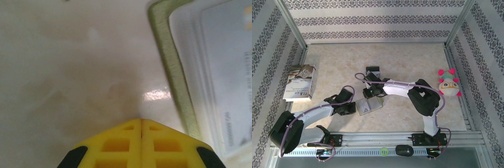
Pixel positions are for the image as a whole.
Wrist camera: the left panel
how much do we translate the arm in the plane at right angles to the fingers to target the pale grey-white VIP card near <250, 71>
(in cm)
right by 6.9 centimetres, up by 1.9 centimetres
What's the camera's distance to the pale grey-white VIP card near <250, 71>? (in cm)
11.1 centimetres
